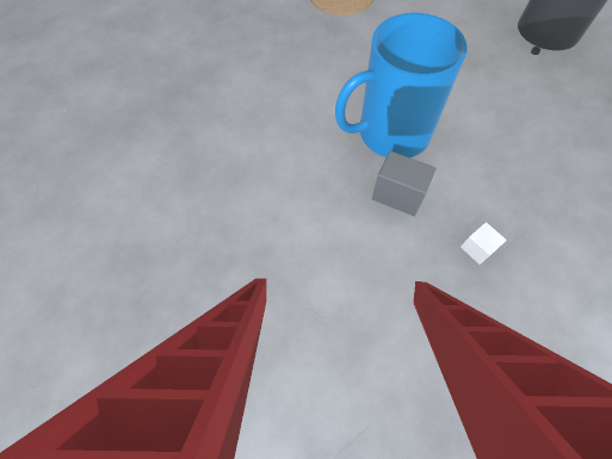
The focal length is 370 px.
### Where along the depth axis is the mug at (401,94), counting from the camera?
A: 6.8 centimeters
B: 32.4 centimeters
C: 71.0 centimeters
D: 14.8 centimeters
B: 32.4 centimeters

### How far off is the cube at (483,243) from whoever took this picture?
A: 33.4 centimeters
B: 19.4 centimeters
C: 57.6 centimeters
A: 33.4 centimeters

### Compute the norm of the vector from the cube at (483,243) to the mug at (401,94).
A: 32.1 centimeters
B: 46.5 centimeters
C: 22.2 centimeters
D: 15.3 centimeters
D: 15.3 centimeters

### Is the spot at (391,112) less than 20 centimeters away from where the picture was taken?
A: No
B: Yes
A: No

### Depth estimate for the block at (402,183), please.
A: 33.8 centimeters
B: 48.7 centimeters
A: 33.8 centimeters

